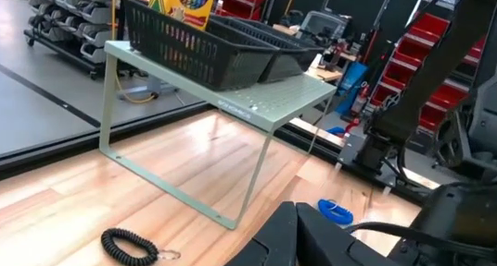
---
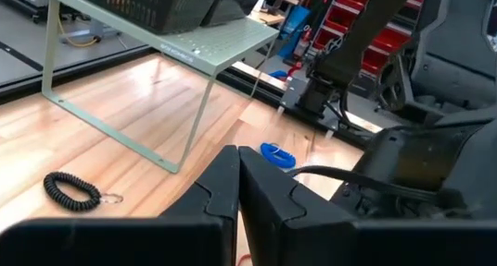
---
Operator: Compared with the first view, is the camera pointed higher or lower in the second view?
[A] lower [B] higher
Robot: A
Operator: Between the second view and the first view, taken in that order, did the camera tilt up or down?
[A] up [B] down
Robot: A
